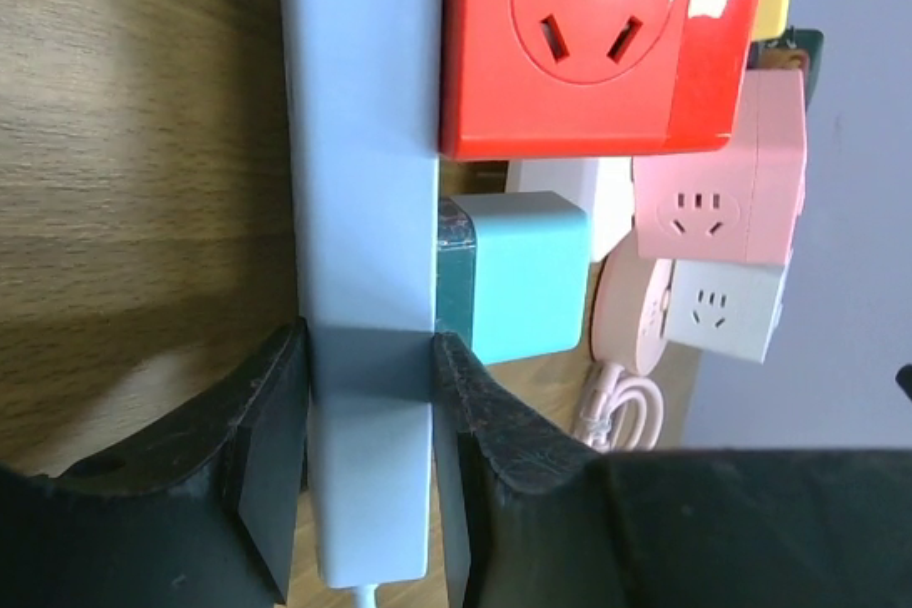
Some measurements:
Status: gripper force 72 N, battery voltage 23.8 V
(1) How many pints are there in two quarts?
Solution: Four pints
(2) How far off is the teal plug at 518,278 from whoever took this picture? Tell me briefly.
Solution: Close to 158 millimeters.
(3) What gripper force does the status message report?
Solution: 72 N
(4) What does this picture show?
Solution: A black gripper is holding a long bar-shaped object over a wooden surface, with several colourful socket blocks and a coiled cable beside it.
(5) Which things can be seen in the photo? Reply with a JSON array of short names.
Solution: ["light blue bar-shaped power strip", "red socket block", "teal block", "pink socket cube", "pale socket cube", "round pink socket", "coiled pink cable", "black gripper fingers", "wooden surface"]
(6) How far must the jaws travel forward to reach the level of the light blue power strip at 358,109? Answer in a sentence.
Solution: That'd be 14 millimeters.
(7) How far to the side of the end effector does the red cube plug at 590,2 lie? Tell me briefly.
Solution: Maybe 39 millimeters right.
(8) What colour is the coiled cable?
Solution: Pale pink
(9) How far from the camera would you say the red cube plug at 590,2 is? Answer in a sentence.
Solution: Its depth is about 109 millimeters.
